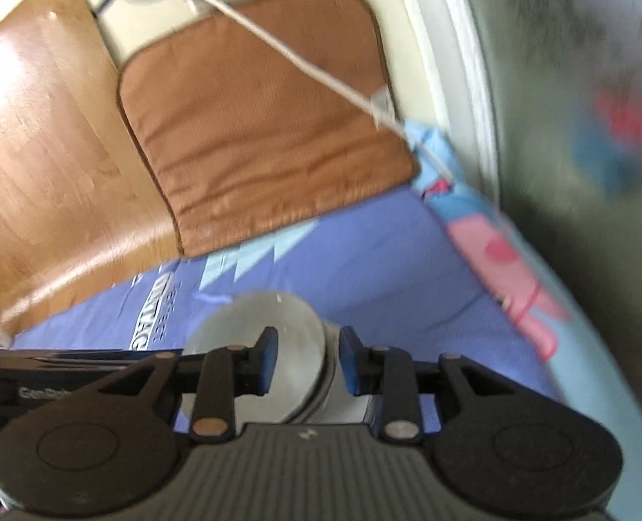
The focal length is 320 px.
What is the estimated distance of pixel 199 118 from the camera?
0.387m

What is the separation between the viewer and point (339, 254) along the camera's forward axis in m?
0.323

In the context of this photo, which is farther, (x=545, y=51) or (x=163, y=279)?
(x=163, y=279)

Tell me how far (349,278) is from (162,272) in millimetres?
304

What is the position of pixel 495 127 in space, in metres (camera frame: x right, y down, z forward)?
(0.254, -0.190, 0.389)

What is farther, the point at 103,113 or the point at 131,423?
the point at 103,113

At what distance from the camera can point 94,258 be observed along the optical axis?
1.673 feet

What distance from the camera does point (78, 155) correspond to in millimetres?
394

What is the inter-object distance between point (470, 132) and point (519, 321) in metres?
0.346

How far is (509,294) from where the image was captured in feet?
0.690

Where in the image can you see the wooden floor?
[32,153]

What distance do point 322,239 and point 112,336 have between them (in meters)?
0.303

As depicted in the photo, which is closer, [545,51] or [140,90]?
[545,51]

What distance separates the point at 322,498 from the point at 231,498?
14 mm

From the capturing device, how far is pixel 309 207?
409mm

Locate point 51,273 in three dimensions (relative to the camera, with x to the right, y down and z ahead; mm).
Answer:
(-577, 32, 518)

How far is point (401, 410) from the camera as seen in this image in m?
0.064

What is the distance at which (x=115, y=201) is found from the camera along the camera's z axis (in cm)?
46.0
